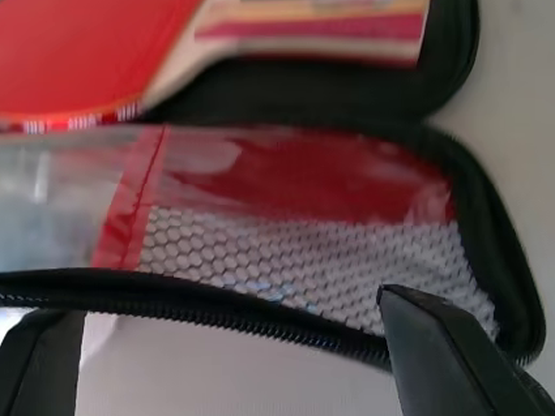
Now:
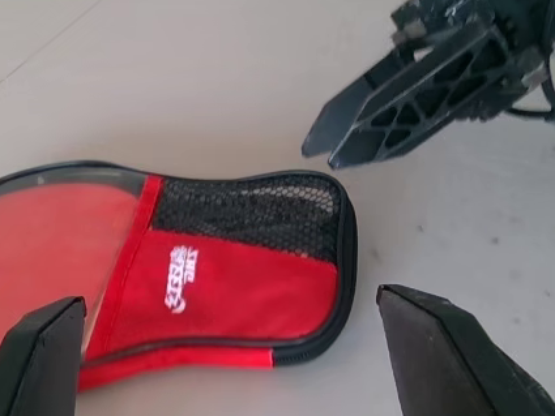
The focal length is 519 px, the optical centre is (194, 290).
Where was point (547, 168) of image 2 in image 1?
out of view
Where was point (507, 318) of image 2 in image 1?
out of view
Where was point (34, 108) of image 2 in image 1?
out of view
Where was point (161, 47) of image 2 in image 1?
out of view
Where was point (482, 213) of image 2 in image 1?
out of view
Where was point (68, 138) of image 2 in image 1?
out of view
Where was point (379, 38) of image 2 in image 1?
out of view
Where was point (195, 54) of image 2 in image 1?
out of view
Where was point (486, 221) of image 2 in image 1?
out of view
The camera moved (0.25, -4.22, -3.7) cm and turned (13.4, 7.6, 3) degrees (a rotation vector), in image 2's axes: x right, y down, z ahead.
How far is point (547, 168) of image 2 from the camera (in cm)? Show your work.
In image 1: out of view, so can't triangulate
Depth ≈ 31.9 cm
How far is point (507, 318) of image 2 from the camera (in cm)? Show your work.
In image 1: out of view, so can't triangulate
Depth ≈ 25.3 cm
